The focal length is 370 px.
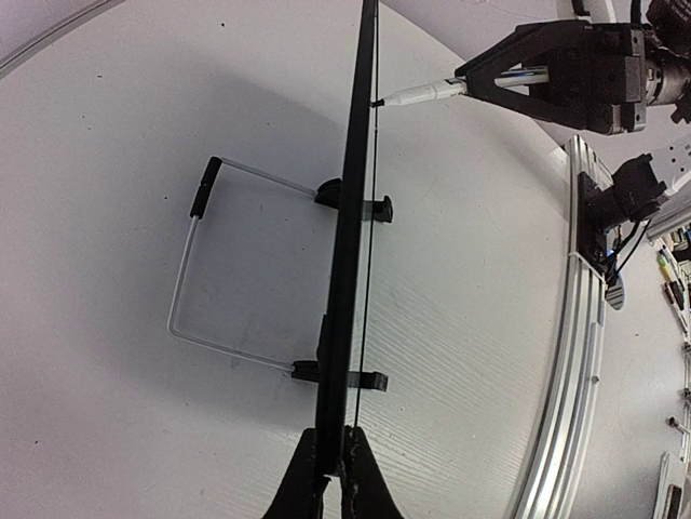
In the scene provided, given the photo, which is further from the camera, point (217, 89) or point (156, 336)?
point (217, 89)

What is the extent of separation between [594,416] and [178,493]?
47.3 cm

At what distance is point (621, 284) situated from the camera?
48.3 cm

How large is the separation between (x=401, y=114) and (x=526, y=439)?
1.331 feet

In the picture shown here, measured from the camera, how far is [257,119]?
34.5 cm

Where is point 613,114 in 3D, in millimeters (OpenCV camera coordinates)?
(159, -80, 159)

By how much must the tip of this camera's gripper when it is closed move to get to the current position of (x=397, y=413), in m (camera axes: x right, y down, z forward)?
(0.051, 0.083, 0.193)

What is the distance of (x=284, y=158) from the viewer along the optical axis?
1.112 feet

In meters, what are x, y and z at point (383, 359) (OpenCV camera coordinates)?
(0.040, 0.090, 0.300)

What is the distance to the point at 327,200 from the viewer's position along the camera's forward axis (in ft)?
1.091

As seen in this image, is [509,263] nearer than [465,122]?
Yes

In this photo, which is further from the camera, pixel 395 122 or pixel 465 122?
pixel 465 122

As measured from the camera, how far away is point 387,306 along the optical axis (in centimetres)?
32.1

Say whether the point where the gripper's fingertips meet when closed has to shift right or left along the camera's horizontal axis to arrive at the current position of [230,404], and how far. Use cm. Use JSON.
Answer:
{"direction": "left", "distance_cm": 7.7}

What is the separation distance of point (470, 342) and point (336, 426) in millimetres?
299

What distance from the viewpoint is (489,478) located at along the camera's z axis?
292 millimetres

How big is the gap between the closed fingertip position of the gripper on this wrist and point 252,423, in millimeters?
176

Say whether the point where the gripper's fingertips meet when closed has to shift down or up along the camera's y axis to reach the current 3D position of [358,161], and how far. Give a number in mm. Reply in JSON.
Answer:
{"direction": "up", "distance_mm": 76}

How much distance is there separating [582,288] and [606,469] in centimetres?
26.1

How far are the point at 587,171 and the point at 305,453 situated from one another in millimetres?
715

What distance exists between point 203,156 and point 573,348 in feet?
1.552

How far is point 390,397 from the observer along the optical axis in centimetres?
29.0

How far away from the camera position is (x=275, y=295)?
28.7 centimetres

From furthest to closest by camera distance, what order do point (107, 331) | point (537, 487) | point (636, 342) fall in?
point (636, 342), point (537, 487), point (107, 331)

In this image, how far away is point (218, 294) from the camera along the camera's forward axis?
269 millimetres

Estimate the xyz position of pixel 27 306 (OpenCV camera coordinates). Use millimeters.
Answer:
(-231, 40, 206)

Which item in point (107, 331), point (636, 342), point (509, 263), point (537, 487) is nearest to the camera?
point (107, 331)
